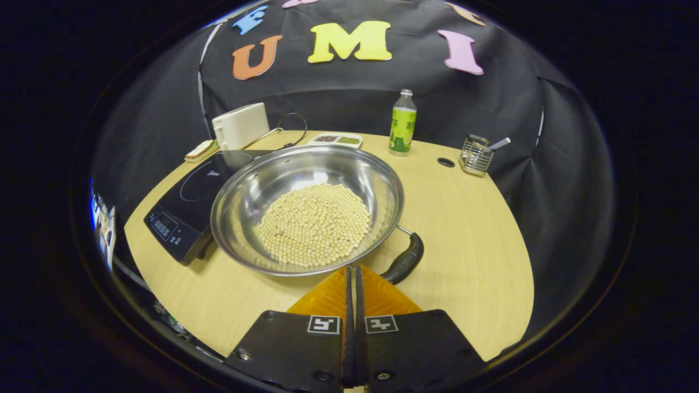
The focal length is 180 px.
From this vantage point, how far off is the toaster near 241,125? I need it in mm. It's 464 mm away.
What's the camera depth reading for the green bottle near 403,123? I need it in mm. I'd say 392 mm.
Next, the distance between the table near 464,234 and the green bottle near 403,123. I need it in mm. Roughly 329 mm.
Estimate how far the snack tray near 334,140 lies from the toaster near 241,125 in the physical scene. I need it in mm. Around 338 mm, point to point.
